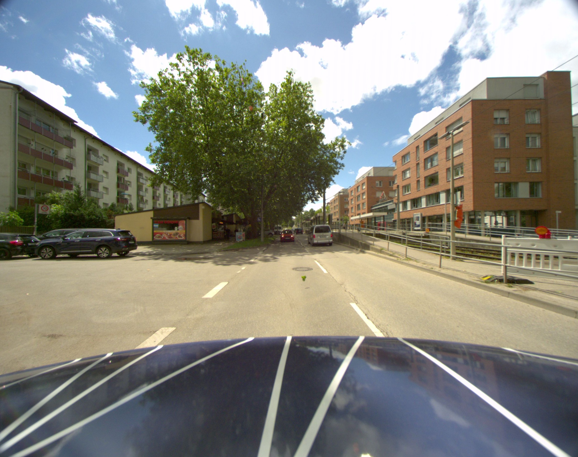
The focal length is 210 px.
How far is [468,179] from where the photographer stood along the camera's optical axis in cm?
2505

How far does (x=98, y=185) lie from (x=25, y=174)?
13266 mm

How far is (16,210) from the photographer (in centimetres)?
2156

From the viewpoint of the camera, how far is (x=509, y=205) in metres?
24.2

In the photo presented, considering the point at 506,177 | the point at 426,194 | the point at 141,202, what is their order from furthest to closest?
the point at 141,202 > the point at 426,194 > the point at 506,177

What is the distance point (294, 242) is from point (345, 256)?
12751 millimetres

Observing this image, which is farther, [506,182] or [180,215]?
[506,182]

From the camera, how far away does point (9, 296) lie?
5.72 metres

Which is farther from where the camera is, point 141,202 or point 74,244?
point 141,202

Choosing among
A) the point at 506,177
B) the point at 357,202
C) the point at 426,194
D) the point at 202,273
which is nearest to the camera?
the point at 202,273

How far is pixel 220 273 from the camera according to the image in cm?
845

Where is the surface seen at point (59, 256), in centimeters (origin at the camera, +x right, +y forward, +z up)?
(-1256, 1179, -154)

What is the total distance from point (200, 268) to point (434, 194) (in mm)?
34571

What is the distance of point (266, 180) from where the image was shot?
25.6 m

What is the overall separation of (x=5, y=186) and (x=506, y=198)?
52.5m

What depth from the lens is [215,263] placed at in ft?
35.9

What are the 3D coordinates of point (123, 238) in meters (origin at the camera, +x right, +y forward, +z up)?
(-9.53, 12.39, -0.57)

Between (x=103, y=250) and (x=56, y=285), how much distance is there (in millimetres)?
6183

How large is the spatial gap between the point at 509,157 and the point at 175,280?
34.9 meters

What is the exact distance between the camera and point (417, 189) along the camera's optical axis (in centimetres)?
3502

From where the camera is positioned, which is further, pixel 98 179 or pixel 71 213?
pixel 98 179

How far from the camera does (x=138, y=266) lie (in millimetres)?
9926

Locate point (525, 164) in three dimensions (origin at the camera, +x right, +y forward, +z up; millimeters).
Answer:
(26842, 24253, 7179)
